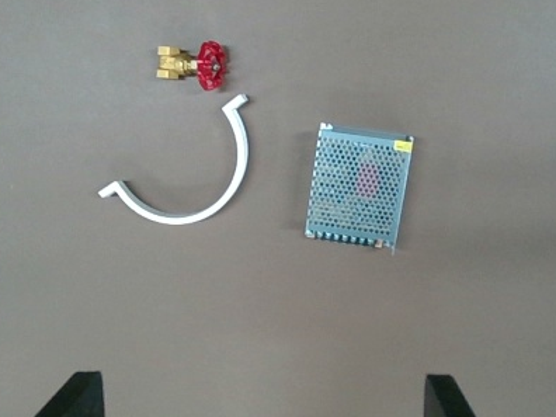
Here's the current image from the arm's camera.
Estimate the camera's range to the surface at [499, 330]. around 24.9 inches
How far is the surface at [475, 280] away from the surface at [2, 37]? around 23.9 inches
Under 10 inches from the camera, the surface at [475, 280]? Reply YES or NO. NO
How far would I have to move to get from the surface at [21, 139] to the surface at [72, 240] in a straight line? around 5.2 inches
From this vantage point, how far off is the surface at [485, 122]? around 23.2 inches
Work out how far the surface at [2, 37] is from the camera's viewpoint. around 24.4 inches
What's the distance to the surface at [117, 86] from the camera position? around 24.4 inches
